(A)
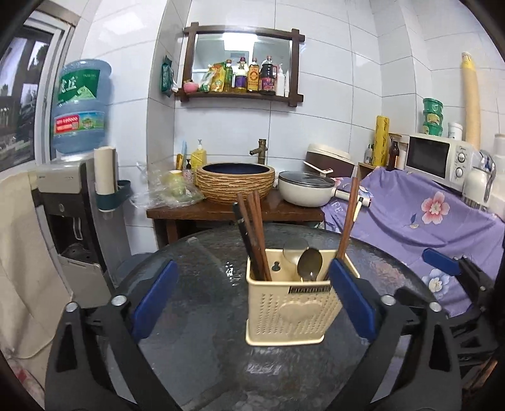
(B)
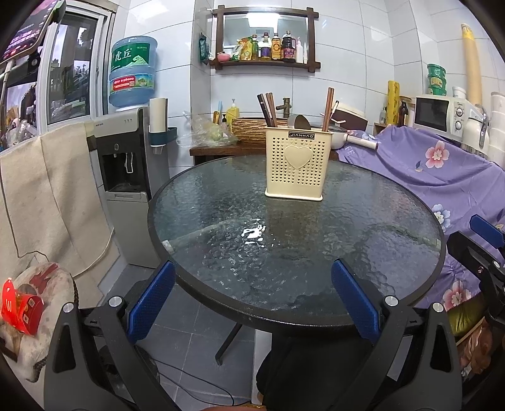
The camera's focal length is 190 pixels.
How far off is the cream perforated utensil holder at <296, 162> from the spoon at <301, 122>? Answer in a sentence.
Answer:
The estimated distance from the cream perforated utensil holder at <296, 162> to the spoon at <301, 122> is 0.091 m.
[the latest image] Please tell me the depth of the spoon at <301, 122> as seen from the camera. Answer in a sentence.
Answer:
The spoon at <301, 122> appears at a camera distance of 0.379 m.
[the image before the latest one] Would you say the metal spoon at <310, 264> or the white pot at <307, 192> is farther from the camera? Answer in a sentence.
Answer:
Checking the metal spoon at <310, 264> against the white pot at <307, 192>, the farther from the camera turns out to be the white pot.
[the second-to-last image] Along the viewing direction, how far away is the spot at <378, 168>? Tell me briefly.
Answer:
The depth of the spot at <378, 168> is 1.033 m.
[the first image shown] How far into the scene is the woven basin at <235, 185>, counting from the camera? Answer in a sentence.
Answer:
The distance from the camera to the woven basin at <235, 185> comes out to 0.791 m.
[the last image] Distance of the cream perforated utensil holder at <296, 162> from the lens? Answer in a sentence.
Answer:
The depth of the cream perforated utensil holder at <296, 162> is 0.392 m.
